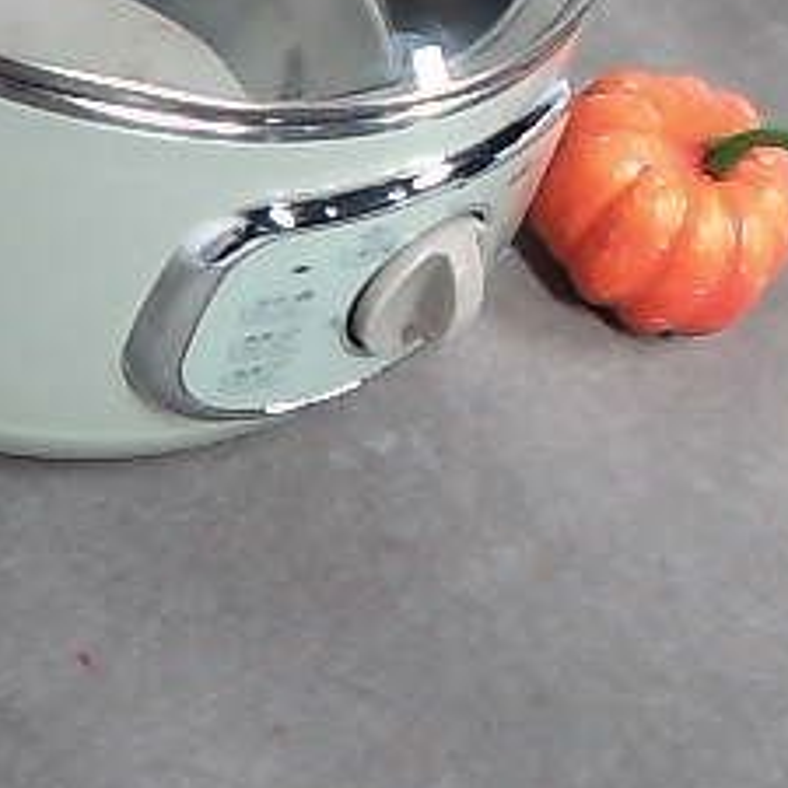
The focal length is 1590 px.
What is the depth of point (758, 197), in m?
0.48
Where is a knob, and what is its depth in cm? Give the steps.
Location: (422, 299)
Edge pixels: (367, 352), (483, 235)
Size in the image = sqrt((483 - 367)^2 + (352 - 235)^2) = 165 px
Real size: about 3.6 cm
Depth = focal length * real size / size in the image = 1590 * 3.6 / 165 = 34.7 cm
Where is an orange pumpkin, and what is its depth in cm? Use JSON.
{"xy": [670, 211], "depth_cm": 46.3}
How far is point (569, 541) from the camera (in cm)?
43.7
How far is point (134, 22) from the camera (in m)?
0.48
